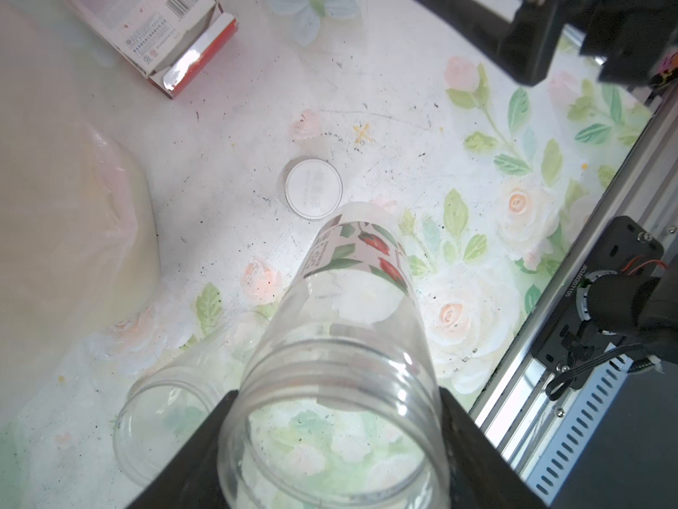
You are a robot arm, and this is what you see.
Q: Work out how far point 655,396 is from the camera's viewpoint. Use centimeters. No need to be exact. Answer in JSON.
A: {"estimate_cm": 36}
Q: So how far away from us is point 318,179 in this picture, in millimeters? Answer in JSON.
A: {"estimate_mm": 317}
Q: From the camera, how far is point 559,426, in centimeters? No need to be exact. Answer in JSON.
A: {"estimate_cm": 35}
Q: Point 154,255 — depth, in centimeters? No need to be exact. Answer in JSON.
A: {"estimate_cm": 30}
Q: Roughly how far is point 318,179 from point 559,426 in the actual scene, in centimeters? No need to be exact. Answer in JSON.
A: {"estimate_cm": 40}
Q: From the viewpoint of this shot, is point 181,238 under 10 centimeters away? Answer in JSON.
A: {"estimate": false}
